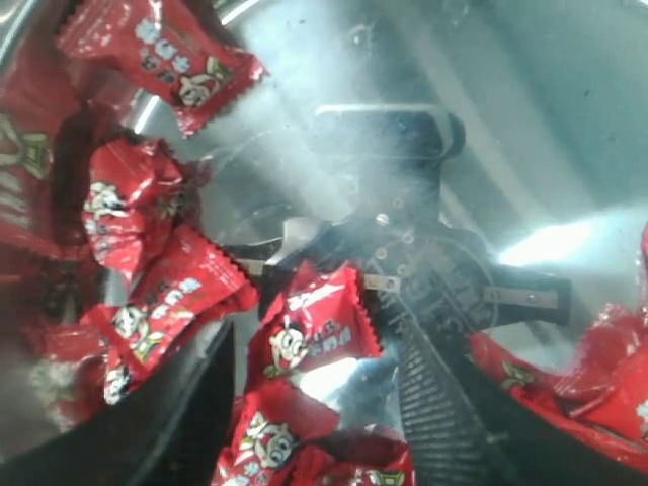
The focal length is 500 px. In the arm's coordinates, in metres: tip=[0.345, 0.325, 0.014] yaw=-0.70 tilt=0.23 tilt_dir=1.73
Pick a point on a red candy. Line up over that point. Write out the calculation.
Red candy: at (314, 335)
Going straight down, the gripper lands at: (326, 336)
Offset right in the image ~ -0.003 m
Offset up in the image ~ 0.000 m
Image right, in the arm's axes = (cos(yaw), sin(yaw)) = (cos(-0.70), sin(-0.70)) = (0.765, -0.644)
Image up, in the arm's axes = (-sin(yaw), cos(yaw)) = (0.644, 0.765)
Move = offset right * image right + offset up * image up = -0.003 * (0.765, -0.644) + 0.000 * (0.644, 0.765) = (-0.002, 0.002) m
New position = tip + move = (0.345, 0.325) + (-0.002, 0.002) = (0.343, 0.327) m
Length of the move = sqrt((-0.002)**2 + 0.002**2) = 0.003 m
Lined up before the move (within 0.02 m)? 0.003 < 0.02, so yes
